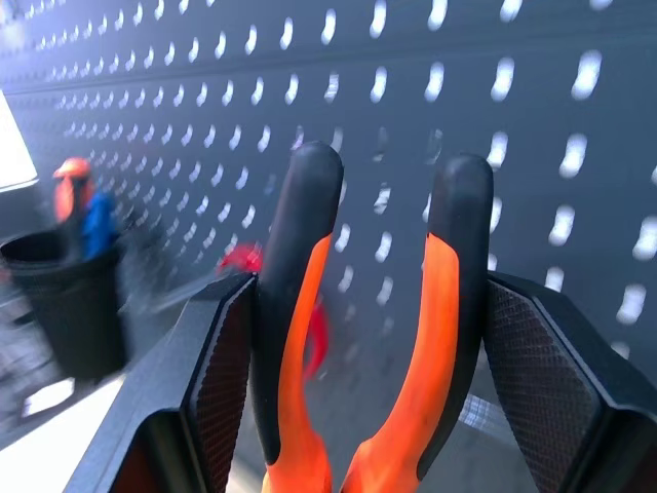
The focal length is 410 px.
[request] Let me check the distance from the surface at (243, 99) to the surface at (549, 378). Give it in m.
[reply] 0.181 m
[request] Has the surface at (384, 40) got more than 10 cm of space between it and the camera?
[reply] Yes
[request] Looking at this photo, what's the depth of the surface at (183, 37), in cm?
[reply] 21.1 cm
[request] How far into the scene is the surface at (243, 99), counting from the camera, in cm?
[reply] 20.0 cm
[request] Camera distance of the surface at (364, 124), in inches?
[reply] 6.4 in
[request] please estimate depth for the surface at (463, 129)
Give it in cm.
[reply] 14.0 cm
